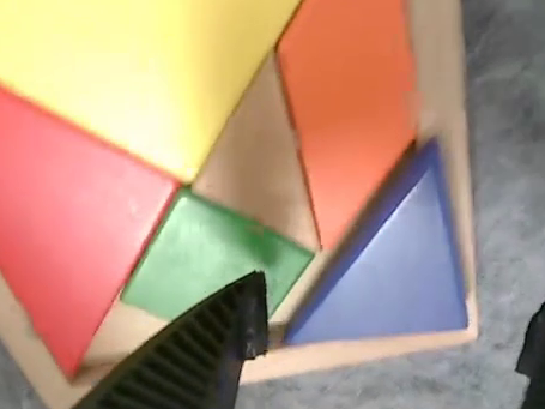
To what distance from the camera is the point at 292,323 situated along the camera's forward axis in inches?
5.71

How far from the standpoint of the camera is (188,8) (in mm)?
107

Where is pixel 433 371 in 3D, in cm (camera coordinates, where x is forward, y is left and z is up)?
(16.0, -4.9, -5.0)

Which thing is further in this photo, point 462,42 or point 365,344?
point 365,344

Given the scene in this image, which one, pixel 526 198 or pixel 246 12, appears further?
pixel 526 198

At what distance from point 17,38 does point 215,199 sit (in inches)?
2.00

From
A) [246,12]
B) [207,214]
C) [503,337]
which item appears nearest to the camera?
[246,12]

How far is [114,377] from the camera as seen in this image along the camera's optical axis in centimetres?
9.3

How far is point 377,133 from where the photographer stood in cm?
11.7

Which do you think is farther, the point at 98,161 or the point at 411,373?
the point at 411,373

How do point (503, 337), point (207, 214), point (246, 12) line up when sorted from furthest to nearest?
1. point (503, 337)
2. point (207, 214)
3. point (246, 12)

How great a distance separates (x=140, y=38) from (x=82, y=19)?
1.1cm

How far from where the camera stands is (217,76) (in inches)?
4.43

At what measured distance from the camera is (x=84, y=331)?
14.7 centimetres

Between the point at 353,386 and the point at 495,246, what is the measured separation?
0.06 metres

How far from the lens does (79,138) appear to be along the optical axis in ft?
0.39

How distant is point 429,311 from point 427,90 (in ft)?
0.19

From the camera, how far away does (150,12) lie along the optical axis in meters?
0.11

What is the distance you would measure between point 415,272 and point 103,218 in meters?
0.08

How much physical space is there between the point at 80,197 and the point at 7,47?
0.03 metres

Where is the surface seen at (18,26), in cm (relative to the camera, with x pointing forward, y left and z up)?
(11.0, 4.9, 3.4)

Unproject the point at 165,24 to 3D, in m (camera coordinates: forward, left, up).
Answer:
(0.109, 0.021, 0.035)

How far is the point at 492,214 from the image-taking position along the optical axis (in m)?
0.13
